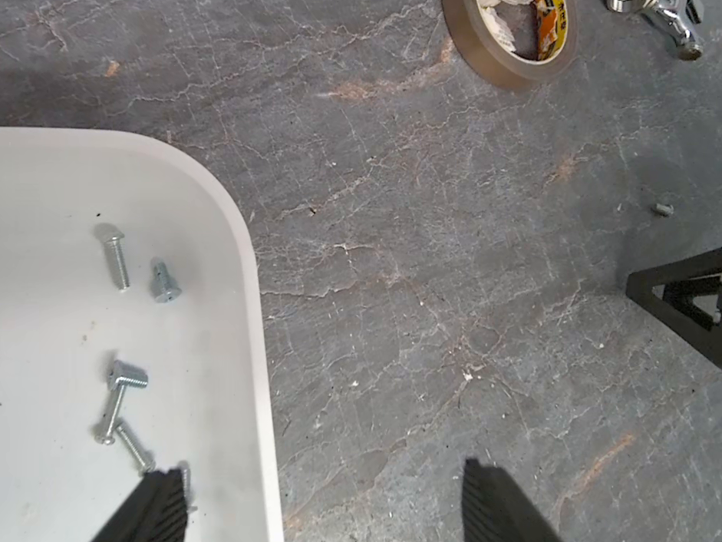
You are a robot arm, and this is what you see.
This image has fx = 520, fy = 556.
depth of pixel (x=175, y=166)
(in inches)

6.7

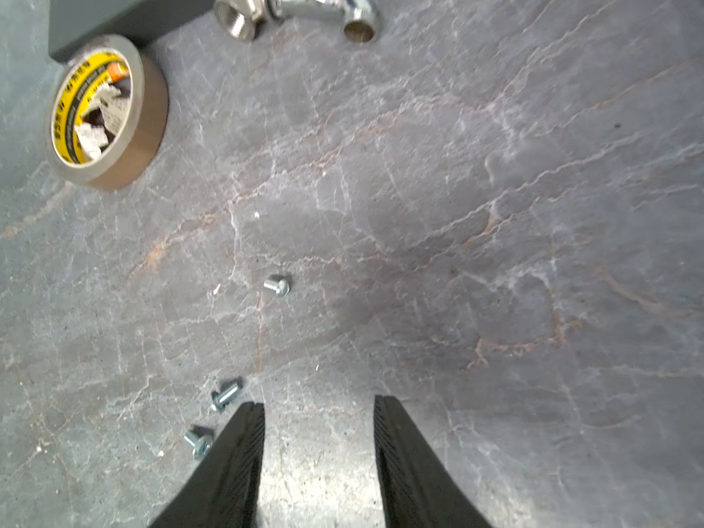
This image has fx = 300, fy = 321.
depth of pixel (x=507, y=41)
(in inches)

5.9

